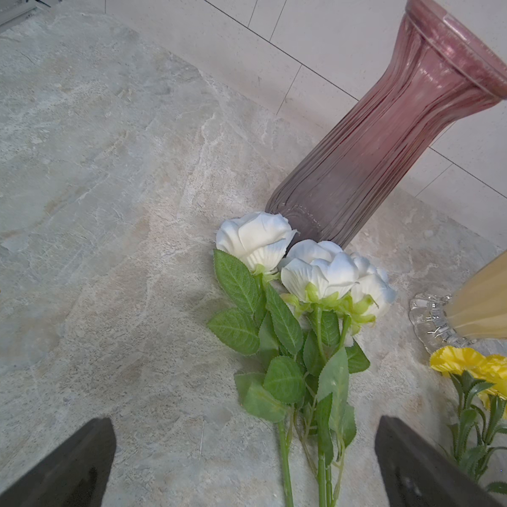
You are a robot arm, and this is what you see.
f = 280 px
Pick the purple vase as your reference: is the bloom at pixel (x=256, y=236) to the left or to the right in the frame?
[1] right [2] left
[2]

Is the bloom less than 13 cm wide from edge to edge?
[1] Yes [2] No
[1]

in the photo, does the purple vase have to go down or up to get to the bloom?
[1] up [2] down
[2]

